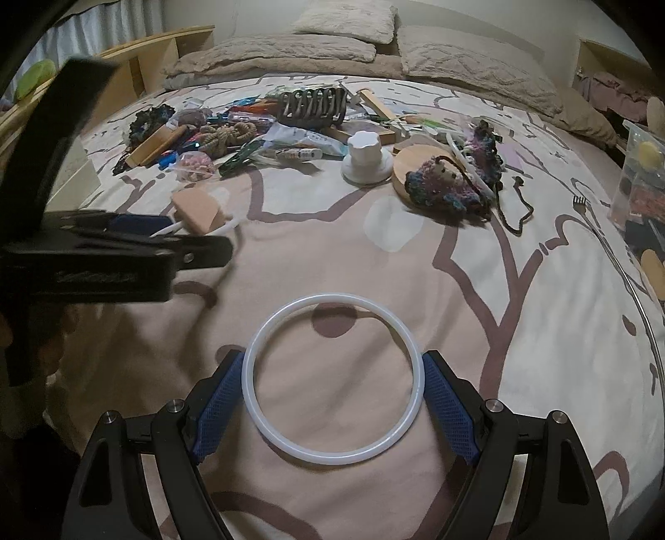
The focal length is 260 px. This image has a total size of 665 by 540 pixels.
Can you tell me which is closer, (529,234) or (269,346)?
(269,346)

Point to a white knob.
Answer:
[366, 160]

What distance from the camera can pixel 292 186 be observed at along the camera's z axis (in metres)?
0.218

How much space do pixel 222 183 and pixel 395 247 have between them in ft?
0.606

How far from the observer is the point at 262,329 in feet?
0.397

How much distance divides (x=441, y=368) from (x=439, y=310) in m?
0.045

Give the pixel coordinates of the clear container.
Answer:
(642, 183)

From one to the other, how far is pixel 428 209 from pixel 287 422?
18.2 centimetres

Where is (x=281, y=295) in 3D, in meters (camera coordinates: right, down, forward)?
(-0.030, 0.005, 0.142)

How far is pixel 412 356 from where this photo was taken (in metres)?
0.115

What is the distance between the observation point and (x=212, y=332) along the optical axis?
127mm

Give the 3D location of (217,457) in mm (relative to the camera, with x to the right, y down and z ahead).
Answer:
(-53, 78, 88)

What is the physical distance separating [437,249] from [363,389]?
10.7 cm

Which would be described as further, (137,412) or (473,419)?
(137,412)

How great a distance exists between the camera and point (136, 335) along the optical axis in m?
0.122

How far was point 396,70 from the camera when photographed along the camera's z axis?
1.998 feet

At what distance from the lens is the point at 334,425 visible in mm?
99

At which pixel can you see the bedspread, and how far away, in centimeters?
(478, 233), 17.7 centimeters

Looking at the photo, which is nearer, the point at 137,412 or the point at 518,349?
the point at 137,412

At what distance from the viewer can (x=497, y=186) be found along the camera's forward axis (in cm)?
21.9
